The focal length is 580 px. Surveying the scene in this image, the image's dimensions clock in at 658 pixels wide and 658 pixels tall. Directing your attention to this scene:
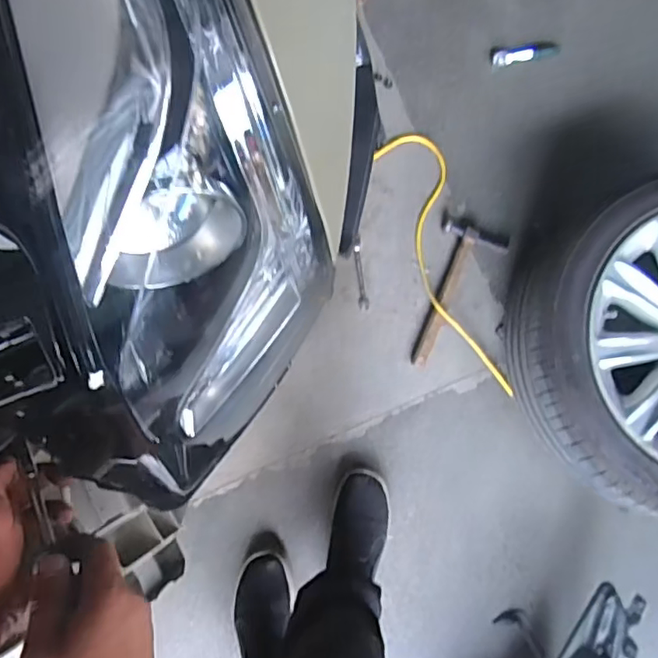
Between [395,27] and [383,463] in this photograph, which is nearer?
[383,463]

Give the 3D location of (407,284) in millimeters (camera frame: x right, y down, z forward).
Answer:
(163, -92, 1197)

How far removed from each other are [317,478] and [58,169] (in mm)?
961

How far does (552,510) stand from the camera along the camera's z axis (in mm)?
1170

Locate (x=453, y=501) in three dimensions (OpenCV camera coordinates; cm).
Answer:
(25.0, 34.5, 116.0)

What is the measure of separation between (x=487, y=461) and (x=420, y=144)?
0.672m

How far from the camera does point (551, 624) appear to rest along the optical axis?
1.139 meters

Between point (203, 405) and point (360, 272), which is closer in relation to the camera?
point (203, 405)

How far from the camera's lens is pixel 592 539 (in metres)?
1.165

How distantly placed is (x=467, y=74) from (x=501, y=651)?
118.5cm

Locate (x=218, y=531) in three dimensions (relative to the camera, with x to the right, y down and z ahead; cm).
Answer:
(-21.4, 39.1, 112.0)

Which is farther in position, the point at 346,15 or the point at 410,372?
the point at 410,372

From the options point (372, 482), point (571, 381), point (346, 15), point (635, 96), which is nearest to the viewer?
point (346, 15)

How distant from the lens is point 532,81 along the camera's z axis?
127.3cm

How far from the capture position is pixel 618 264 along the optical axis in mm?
977

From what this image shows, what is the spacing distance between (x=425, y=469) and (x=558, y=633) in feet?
1.330

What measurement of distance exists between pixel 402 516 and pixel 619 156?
0.872 m

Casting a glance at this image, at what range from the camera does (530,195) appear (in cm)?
124.1

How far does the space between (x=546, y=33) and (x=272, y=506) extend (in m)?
1.184

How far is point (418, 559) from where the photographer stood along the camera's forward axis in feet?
3.724

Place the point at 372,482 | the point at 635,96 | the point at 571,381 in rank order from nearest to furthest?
the point at 571,381 < the point at 372,482 < the point at 635,96

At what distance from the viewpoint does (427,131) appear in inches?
49.14

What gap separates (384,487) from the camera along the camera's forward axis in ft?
3.759
